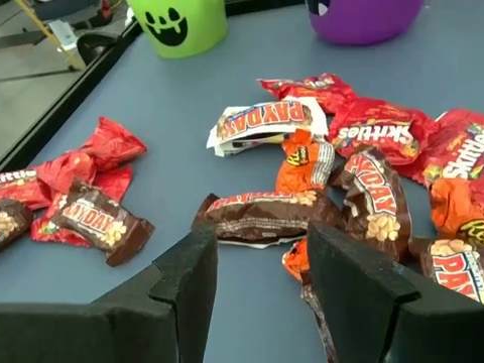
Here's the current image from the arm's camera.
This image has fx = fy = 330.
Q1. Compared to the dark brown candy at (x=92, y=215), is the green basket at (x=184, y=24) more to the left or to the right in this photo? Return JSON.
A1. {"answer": "right"}

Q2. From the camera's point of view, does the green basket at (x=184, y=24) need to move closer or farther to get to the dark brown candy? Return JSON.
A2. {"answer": "closer"}

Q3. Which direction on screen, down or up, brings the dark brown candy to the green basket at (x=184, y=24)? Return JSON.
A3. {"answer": "up"}

